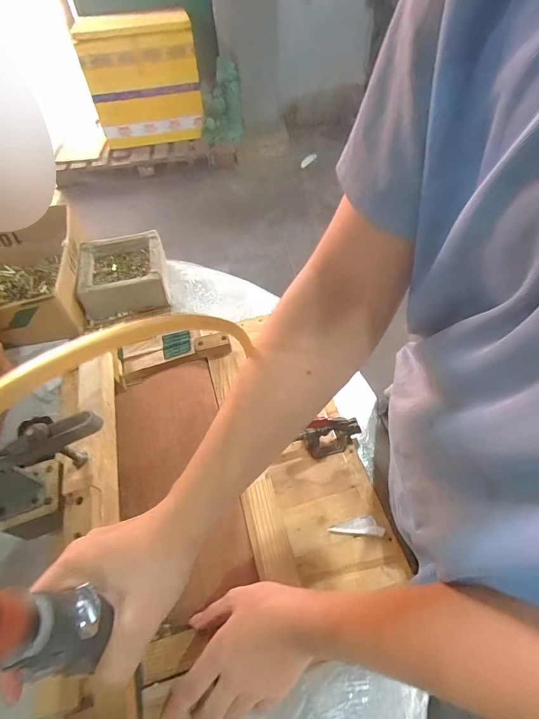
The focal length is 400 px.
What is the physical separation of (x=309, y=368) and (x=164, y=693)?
14.33 inches

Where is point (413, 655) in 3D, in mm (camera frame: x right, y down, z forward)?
(98, 202, 270)

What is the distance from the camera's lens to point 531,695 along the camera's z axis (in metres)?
0.21

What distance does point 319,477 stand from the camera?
1.873ft

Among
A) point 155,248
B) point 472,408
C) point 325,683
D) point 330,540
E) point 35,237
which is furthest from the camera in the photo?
point 35,237

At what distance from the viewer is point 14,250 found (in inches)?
37.88

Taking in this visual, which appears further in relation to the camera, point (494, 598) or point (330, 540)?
point (330, 540)

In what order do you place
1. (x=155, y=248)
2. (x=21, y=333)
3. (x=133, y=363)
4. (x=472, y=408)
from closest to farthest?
(x=472, y=408)
(x=133, y=363)
(x=21, y=333)
(x=155, y=248)

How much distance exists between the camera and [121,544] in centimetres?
29.2

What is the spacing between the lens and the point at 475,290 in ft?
0.72

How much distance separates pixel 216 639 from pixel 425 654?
205mm

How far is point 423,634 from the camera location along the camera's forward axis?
0.904ft

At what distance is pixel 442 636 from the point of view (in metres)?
0.26

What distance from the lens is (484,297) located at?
21.5cm

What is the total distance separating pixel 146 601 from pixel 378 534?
33.6 centimetres

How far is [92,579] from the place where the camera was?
277 millimetres

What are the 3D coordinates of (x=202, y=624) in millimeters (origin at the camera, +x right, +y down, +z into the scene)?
(-72, 285, 425)

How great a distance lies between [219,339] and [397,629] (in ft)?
1.58

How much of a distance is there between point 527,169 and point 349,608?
340mm

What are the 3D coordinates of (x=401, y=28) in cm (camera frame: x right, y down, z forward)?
(6.8, -17.2, 20.6)

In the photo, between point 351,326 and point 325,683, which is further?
point 325,683

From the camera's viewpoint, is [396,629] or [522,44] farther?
[396,629]

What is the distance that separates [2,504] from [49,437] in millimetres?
147
